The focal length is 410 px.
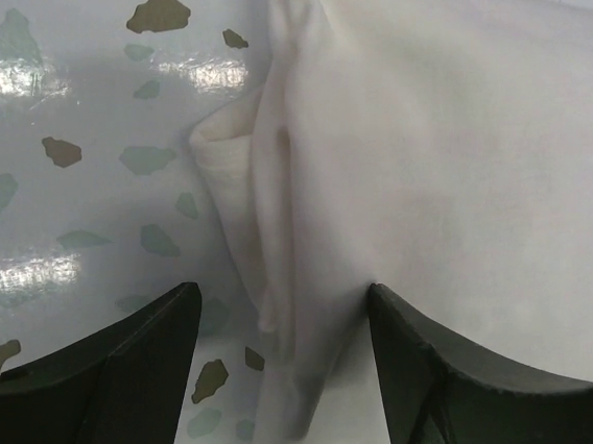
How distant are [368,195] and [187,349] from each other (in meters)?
0.079

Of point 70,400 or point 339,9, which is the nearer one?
point 70,400

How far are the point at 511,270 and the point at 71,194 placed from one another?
16.5 cm

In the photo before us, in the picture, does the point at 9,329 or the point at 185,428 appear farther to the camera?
the point at 185,428

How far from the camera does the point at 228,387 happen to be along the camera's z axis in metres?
0.167

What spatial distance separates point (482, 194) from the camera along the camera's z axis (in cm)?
15.4

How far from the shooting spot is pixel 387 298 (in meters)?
0.123

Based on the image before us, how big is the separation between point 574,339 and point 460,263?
0.262 ft

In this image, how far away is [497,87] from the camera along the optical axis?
0.479ft

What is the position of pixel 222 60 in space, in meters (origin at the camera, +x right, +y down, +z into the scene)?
(-0.024, -0.053, 0.135)

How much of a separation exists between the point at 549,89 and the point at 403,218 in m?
0.077

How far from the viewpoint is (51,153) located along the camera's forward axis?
126 millimetres

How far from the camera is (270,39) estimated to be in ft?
0.446

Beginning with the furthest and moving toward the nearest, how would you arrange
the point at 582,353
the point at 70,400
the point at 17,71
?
1. the point at 582,353
2. the point at 17,71
3. the point at 70,400

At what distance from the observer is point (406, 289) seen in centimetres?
15.2

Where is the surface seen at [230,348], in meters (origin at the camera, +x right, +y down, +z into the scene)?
(-0.027, 0.051, 0.163)

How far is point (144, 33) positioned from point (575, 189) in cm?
17.4

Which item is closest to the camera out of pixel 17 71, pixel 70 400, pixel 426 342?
pixel 70 400

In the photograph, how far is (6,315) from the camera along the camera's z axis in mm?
134

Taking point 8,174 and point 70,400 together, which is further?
point 8,174

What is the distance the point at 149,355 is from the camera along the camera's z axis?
98 millimetres

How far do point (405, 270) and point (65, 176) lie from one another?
120 millimetres

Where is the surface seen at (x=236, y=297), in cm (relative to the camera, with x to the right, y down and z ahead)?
(-2.3, 2.9, 15.9)
